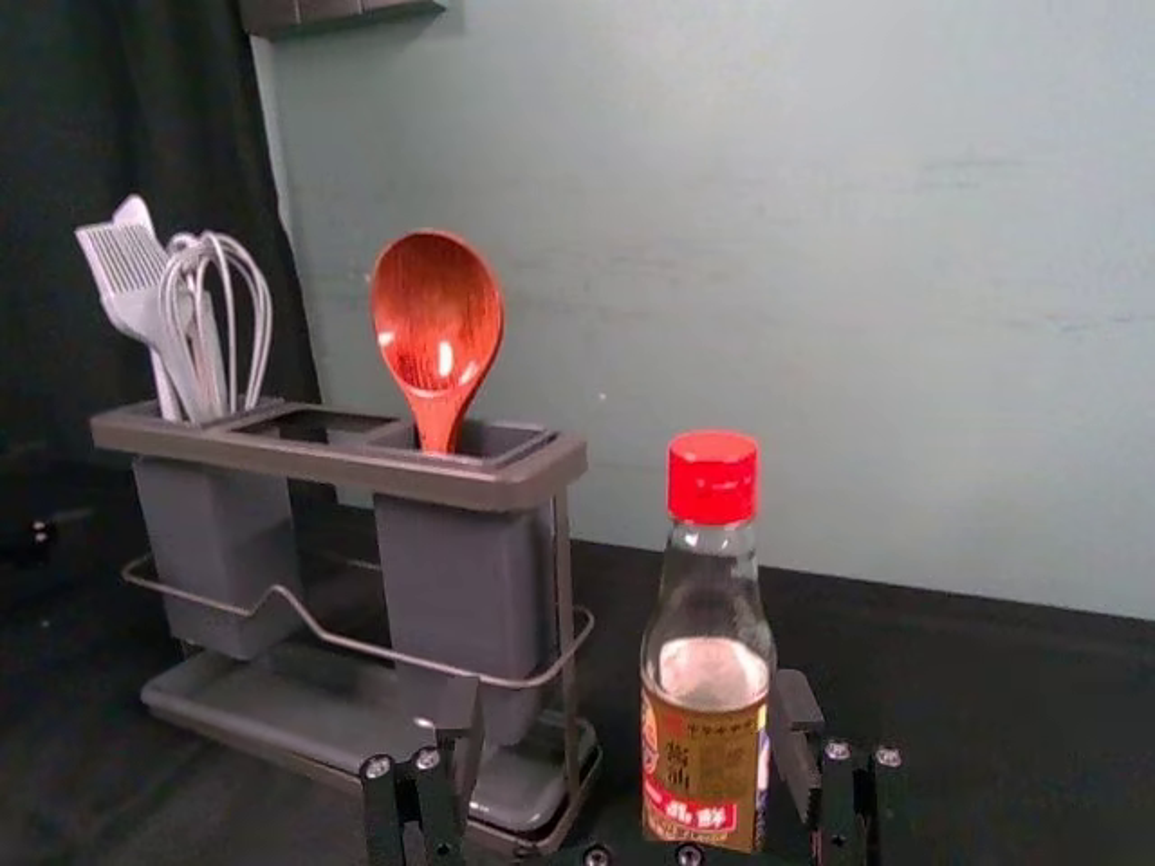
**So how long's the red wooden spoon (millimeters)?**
It's about 87 mm long.

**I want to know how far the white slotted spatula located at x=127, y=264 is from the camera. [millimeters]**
Somewhere near 316 mm.

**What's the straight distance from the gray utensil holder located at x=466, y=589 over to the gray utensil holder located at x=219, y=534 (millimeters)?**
Estimated: 136 mm.

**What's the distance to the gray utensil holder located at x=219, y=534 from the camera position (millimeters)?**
Its depth is about 323 mm.

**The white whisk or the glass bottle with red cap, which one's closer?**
the glass bottle with red cap

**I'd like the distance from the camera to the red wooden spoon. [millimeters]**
It's 304 mm away.

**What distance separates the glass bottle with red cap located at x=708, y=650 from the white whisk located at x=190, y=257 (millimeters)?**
271 mm or so.

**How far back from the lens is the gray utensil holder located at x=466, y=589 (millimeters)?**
Looks like 264 mm.

